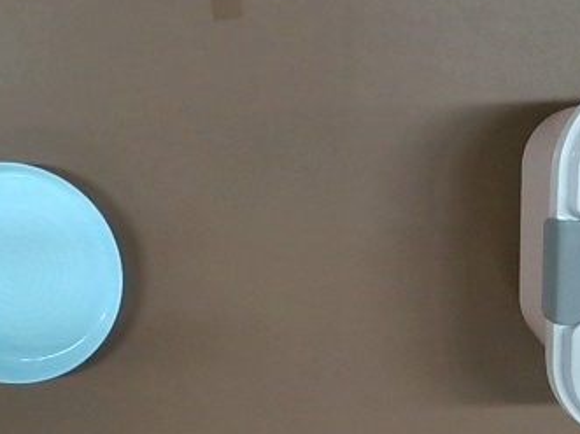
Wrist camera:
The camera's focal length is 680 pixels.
The surface at (340,175) appears at a camera distance of 22 inches.
The distance separating the surface at (37,35) and the surface at (389,391) is roughly 16 inches.
The range from the camera to the surface at (284,312) is 22 inches.
The surface at (37,35) is at a depth of 21 inches.
